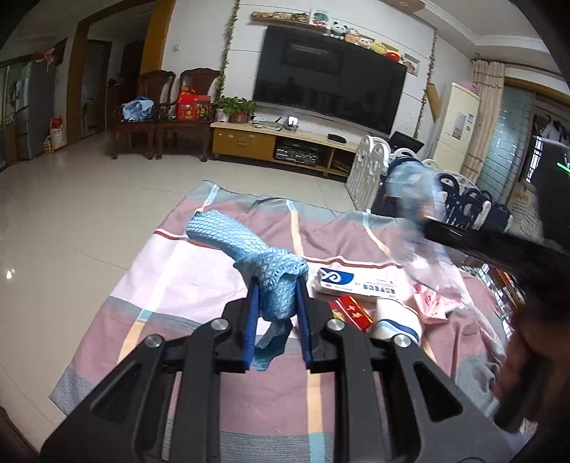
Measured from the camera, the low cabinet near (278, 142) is 6.7 ft away.
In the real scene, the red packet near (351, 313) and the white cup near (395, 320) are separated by 0.2 ft, point to point.
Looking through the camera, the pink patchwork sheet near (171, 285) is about 0.9 ft away.
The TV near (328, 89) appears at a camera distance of 6.6 ft.
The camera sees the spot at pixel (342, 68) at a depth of 6.0 ft.
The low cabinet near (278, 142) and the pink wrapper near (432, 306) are 6.7 ft apart.
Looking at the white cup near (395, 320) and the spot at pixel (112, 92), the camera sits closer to the white cup near (395, 320).
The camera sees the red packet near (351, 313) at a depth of 0.8 ft.
